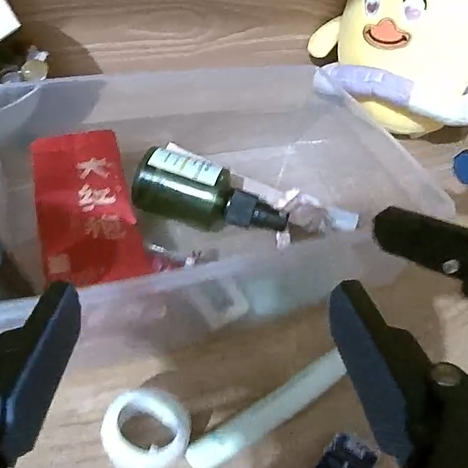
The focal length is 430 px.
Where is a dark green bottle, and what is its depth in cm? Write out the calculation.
Pixel: (176, 186)
Opposite edges: (135, 173), (287, 219)
Size in the image = sqrt((287 - 135)^2 + (219 - 173)^2) = 159 px
Actual size: about 9.5 cm
Depth = focal length * actual size / size in the image = 430 * 9.5 / 159 = 25.7 cm
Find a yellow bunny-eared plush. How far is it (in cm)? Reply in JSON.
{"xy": [416, 18], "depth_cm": 32.4}
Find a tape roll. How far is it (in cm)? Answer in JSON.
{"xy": [153, 403], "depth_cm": 16.9}
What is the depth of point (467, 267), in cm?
12.0
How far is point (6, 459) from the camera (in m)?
0.060
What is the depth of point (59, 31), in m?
0.348
